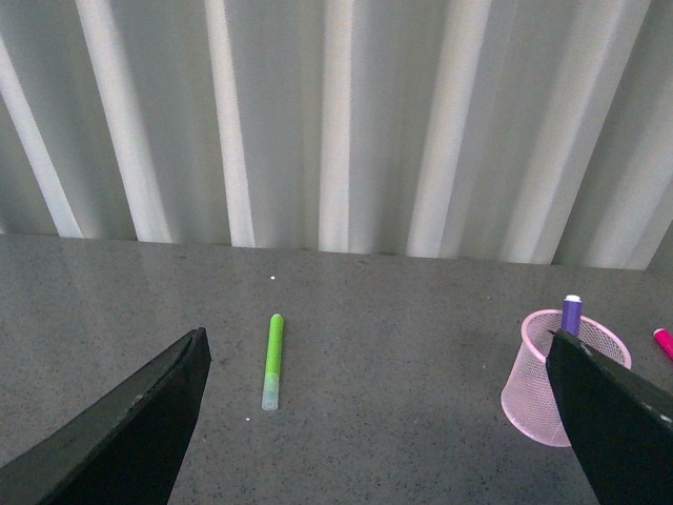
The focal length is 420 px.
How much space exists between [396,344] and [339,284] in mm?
141

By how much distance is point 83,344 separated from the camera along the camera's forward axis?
0.480 m

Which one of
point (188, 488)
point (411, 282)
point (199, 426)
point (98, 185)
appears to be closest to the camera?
point (188, 488)

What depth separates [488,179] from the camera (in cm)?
64.5

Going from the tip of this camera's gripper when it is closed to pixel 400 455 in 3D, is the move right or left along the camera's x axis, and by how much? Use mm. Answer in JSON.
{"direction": "right", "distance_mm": 49}

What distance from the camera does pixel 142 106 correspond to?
0.572 m

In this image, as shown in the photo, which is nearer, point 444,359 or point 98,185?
point 444,359

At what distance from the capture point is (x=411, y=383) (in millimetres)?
453

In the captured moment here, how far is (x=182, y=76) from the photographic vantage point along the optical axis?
58.2 centimetres

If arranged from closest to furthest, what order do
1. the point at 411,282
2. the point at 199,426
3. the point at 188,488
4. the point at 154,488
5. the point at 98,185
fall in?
the point at 154,488 → the point at 188,488 → the point at 199,426 → the point at 411,282 → the point at 98,185

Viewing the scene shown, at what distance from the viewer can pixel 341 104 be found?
0.552m

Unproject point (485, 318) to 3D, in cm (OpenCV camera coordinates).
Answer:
(19.9, 8.0, 55.7)

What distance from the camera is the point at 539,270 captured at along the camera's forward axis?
0.670 meters

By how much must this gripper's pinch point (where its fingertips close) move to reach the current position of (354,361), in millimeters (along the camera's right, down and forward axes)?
(12, 96, 376)

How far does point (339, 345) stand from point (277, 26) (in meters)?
0.406

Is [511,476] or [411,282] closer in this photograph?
[511,476]

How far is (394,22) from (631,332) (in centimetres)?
50.1

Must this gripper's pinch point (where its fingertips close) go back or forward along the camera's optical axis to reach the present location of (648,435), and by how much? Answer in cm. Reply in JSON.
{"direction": "back", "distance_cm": 3.0}

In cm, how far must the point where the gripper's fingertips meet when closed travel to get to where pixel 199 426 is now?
35.1

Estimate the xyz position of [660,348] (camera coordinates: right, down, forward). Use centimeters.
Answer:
(40.7, 11.3, 52.1)

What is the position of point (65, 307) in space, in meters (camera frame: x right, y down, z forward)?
(-0.347, 0.063, 0.535)

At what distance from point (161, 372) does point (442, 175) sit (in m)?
0.572

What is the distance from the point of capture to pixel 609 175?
2.072ft

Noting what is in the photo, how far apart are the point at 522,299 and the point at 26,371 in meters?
0.619

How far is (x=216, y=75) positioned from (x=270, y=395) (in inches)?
15.85

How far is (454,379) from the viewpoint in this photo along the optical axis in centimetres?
46.2

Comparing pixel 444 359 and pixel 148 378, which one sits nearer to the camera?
pixel 148 378
